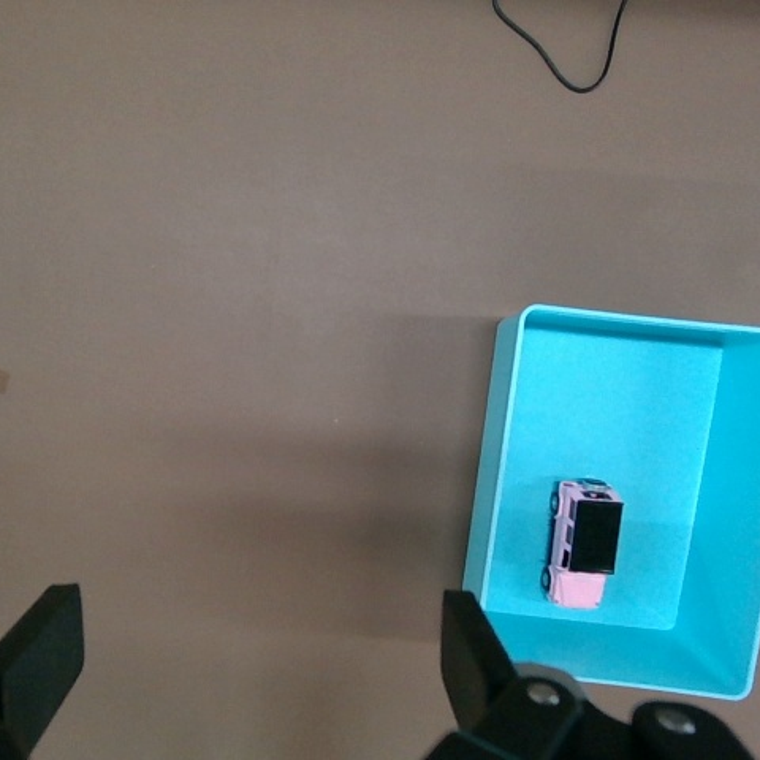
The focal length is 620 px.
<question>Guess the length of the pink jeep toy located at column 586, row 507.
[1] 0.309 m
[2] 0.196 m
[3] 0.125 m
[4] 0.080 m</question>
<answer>3</answer>
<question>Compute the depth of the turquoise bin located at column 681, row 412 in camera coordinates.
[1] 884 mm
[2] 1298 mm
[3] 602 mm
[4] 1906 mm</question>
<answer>3</answer>
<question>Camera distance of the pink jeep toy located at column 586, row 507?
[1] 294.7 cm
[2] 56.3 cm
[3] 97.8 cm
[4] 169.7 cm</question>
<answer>2</answer>
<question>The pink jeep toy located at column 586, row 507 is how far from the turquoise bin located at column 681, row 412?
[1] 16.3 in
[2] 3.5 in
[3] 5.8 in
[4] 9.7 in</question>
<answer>3</answer>
